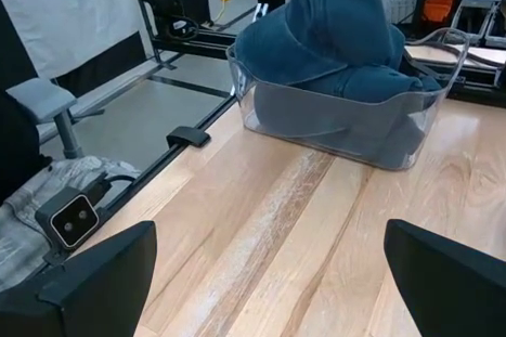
offset fingertips→the blue hat at 336,37, gripper frame, all three axes
Give it in millimetres. A rough figure will do. -> right: 88, then up: 63, then forward: 266
By how much, and which way, is the bin at 341,118 off to the side of the gripper in millimetres? A rough figure will do. -> right: 106
Robot, how far forward along the tool axis is the bin at 341,118 from your fingertips in millimetres? A rough figure will do. -> 283
